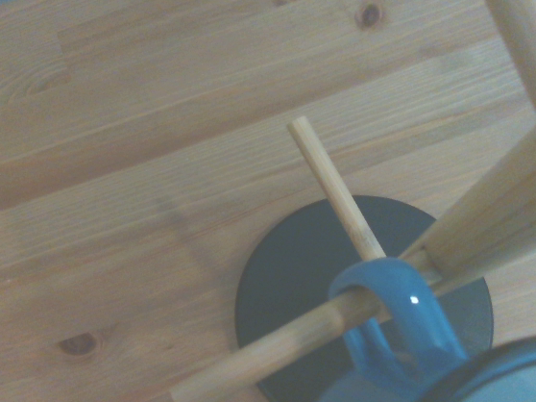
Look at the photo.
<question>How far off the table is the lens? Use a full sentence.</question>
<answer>The lens's height over the table is 15.2 inches.</answer>
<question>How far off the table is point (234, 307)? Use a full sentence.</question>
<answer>Point (234, 307) is 0.0 inches above the table.</answer>
